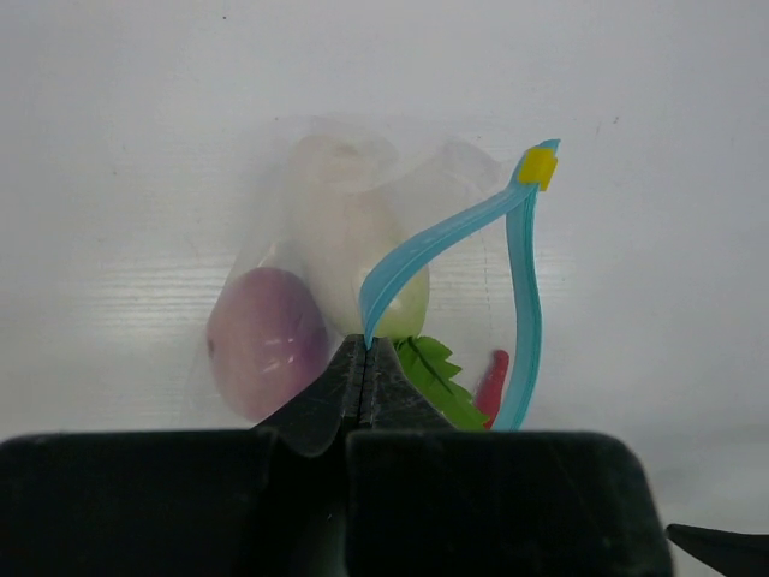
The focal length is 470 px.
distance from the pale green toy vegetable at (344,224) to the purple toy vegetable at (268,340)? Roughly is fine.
0.08 m
